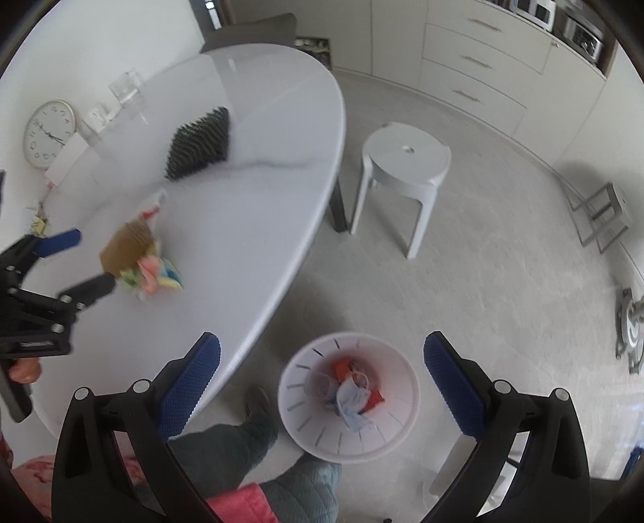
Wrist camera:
Operator: Can you tell if the white slotted wastebasket at [298, 419] is closer to the camera than point [351, 66]? True or false?
Robot: True.
Operator: Can you tell if point [500, 299] is closer to the camera than point [283, 128]? True or false?
Robot: False.
Operator: Can you tell if point [500, 113] is closer to the camera than point [414, 438]? True or false?
Robot: False.
Operator: Can you tell if point [244, 321] is closer to the camera than point [357, 252]? True or false?
Robot: True.
Operator: Please determine how far apart the white slotted wastebasket at [298, 419] and point [357, 252] are. Answer in meters. A rough figure will do.
Robot: Roughly 0.74 meters.
Operator: Measure point [500, 113] to point [500, 299], straight line. Answer in meters. A rough figure will do.
Robot: Roughly 1.28 meters.
